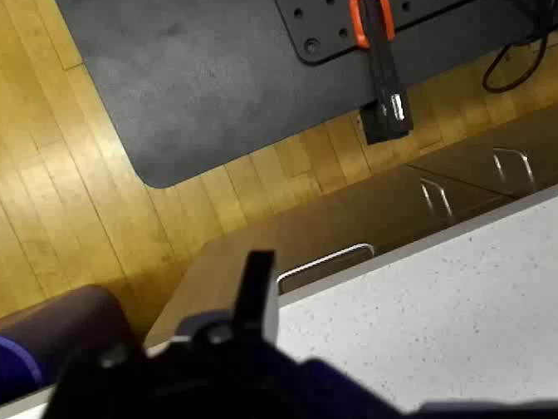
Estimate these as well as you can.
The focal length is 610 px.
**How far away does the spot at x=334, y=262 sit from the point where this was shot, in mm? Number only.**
569

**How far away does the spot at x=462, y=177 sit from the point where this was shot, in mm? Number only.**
782

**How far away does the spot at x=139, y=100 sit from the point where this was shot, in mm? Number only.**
461

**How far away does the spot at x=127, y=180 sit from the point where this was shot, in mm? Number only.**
1339

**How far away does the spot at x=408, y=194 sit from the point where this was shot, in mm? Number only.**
808

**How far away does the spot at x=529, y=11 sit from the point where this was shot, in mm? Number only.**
452

